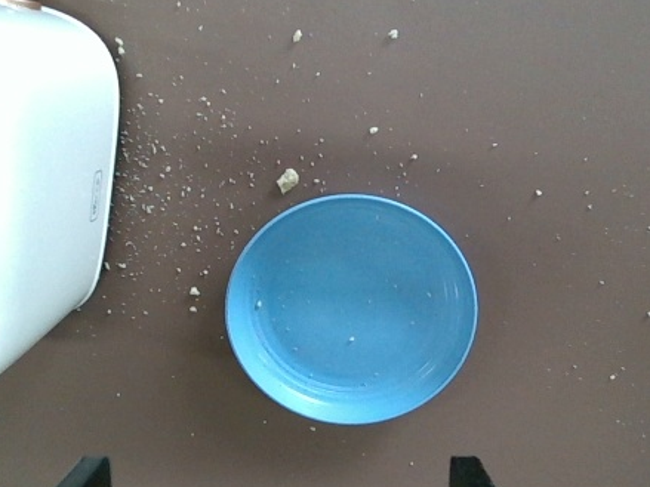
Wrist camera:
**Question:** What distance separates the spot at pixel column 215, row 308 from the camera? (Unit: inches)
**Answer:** 18.7 in

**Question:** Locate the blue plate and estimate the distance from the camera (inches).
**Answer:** column 353, row 308, 18.4 in

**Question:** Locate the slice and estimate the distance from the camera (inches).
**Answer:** The camera can't see the slice from here.

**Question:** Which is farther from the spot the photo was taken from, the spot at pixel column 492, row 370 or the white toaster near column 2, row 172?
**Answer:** The spot at pixel column 492, row 370

